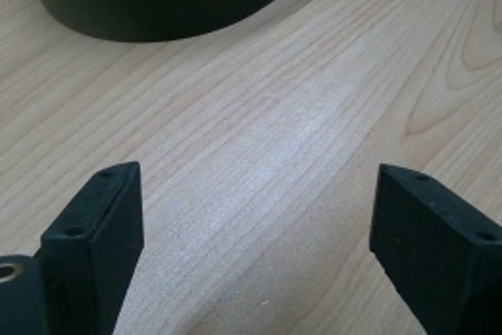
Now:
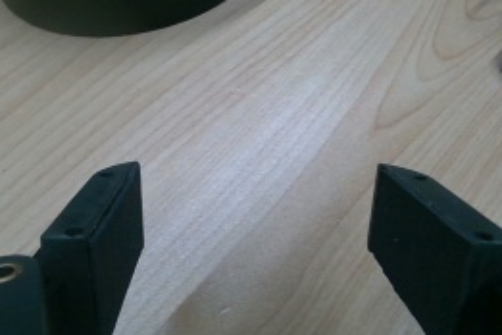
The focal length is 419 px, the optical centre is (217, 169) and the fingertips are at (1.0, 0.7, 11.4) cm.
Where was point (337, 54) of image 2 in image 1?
[368, 63]
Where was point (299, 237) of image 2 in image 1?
[334, 235]
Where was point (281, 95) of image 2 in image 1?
[315, 100]
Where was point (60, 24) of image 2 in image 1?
[99, 29]
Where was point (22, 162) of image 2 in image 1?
[66, 159]
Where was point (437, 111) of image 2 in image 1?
[467, 119]
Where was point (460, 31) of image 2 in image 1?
[488, 43]
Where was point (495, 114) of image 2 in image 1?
out of view
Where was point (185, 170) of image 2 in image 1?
[223, 169]
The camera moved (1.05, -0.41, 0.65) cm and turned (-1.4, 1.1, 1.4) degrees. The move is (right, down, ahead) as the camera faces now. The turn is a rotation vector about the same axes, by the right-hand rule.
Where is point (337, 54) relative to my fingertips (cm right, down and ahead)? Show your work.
Match in image 1: (368, 63)
Lens distortion: small
Corrected for the turn = (368, 63) rotated by (1.4, -1.1, -1.4) degrees = (357, 49)
Disparity in x = 357 - 337 = 20 px
Pixels from centre = 357 - 217 = 140 px
Depth = (focal length * move right - pixels from centre * move ahead) / disparity = (419 * 1.05 - 140 * 0.65) / 20 = (439.95 - 91) / 20 = 348.95 / 20 = 17.4 cm
Right of the camera = (x - centre x) * depth / focal length = (337 - 217) * 17.4 / 419 = 5.0 cm
Down from the camera = (y - centre y) * depth / focal length = (54 - 169) * 17.4 / 419 = -4.8 cm
Offset = (right, down, depth) - fingertips = (5.0, -4.8, 17.4) - (1.0, 0.7, 11.4) = (4.0, -5.5, 6.0) cm
Between the fingers? no
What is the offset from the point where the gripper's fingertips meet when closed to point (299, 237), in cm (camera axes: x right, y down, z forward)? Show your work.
Match in image 1: (334, 235)
Lens distortion: small
Corrected for the turn = (334, 235) rotated by (1.4, -1.1, -1.4) degrees = (326, 221)
Disparity in x = 326 - 299 = 27 px
Pixels from centre = 326 - 217 = 109 px
Depth = (focal length * move right - pixels from centre * move ahead) / disparity = (419 * 1.05 - 109 * 0.65) / 27 = (439.95 - 70.85) / 27 = 369.1 / 27 = 13.7 cm
Right of the camera = (x - centre x) * depth / focal length = (299 - 217) * 13.7 / 419 = 2.7 cm
Down from the camera = (y - centre y) * depth / focal length = (237 - 169) * 13.7 / 419 = 2.2 cm
Offset = (right, down, depth) - fingertips = (2.7, 2.2, 13.7) - (1.0, 0.7, 11.4) = (1.7, 1.5, 2.3) cm
Between the fingers? no
